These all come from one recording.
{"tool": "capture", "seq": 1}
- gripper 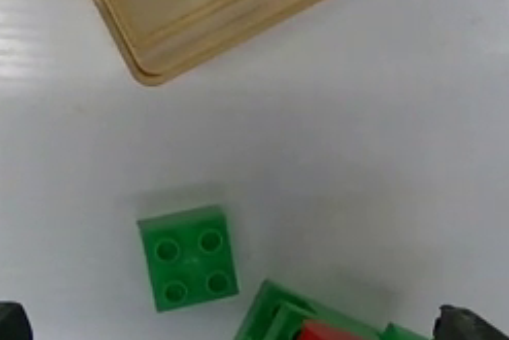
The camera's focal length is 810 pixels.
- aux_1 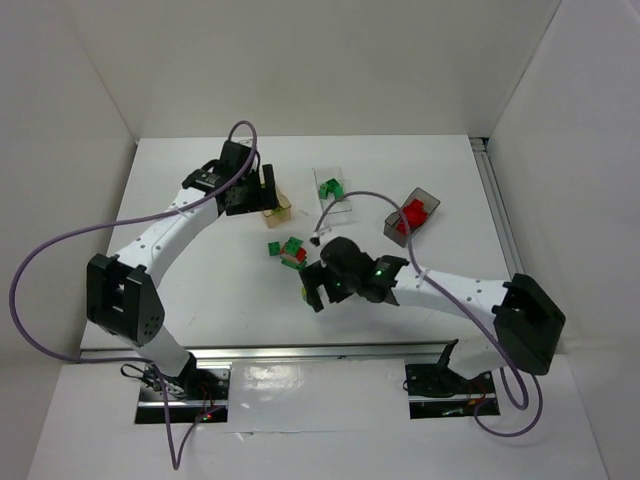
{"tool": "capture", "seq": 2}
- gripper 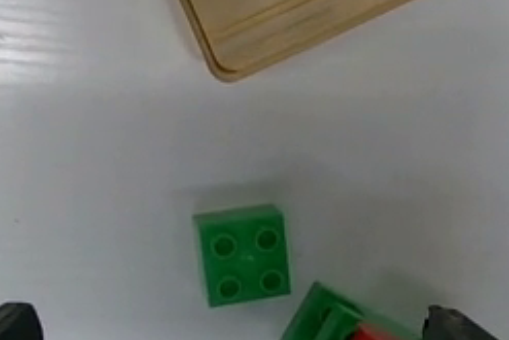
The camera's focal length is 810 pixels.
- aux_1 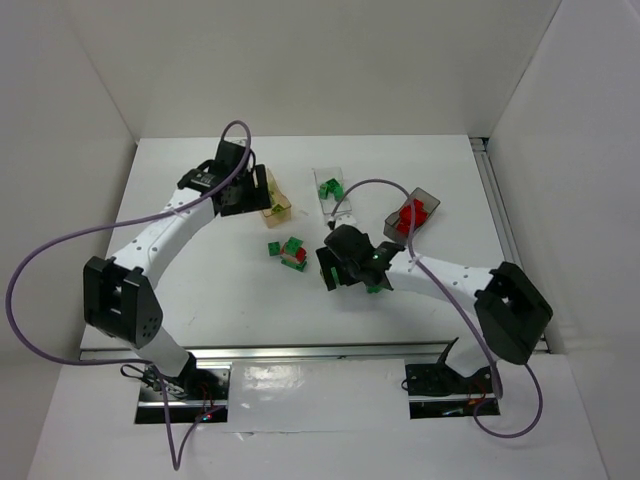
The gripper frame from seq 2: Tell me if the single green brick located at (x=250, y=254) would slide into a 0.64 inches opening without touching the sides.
Nope.

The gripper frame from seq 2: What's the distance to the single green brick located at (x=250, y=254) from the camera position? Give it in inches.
11.7 inches.

